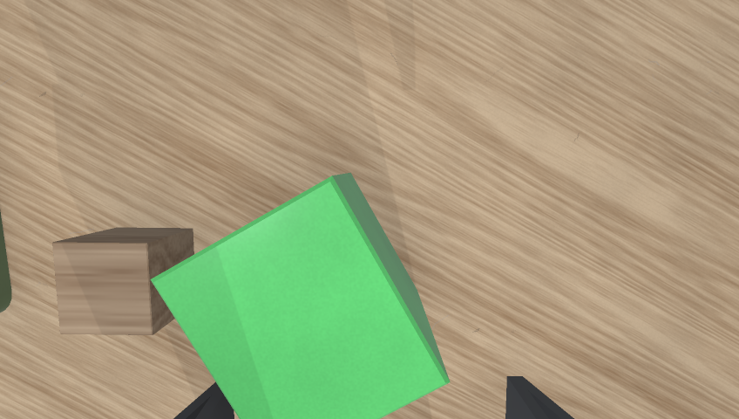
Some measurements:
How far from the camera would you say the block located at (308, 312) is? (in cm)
8.7 centimeters
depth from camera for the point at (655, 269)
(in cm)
15.6 centimeters
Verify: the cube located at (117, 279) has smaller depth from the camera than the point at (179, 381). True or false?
true
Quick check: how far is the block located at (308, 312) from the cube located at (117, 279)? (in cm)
8.2 centimeters
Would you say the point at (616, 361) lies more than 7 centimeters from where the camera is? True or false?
true
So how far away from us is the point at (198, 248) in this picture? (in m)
0.158 meters
